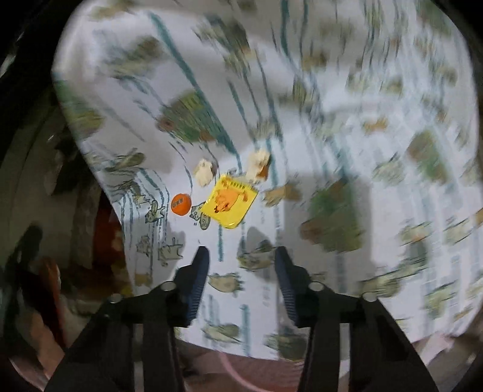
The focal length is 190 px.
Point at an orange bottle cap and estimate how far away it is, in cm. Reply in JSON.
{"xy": [181, 204], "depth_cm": 24.7}
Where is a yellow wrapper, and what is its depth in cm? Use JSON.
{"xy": [229, 202], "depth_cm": 22.5}
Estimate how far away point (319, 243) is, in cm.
17.2
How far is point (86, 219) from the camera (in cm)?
43.4
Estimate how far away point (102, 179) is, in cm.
20.7
